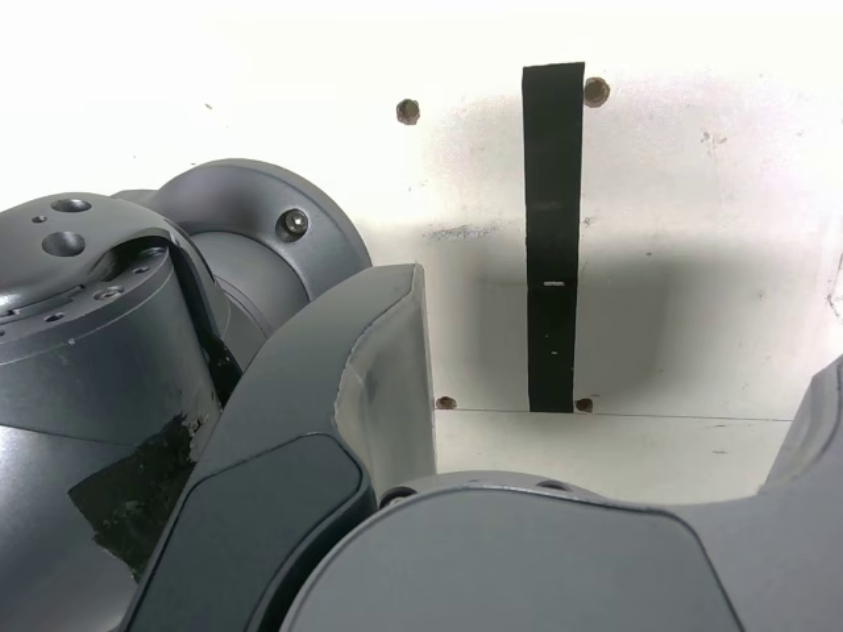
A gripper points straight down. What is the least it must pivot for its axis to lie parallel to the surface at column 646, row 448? 90°
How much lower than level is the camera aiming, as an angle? 58°
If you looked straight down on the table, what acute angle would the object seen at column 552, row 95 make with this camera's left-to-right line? 83°
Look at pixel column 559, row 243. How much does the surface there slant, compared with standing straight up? 90°
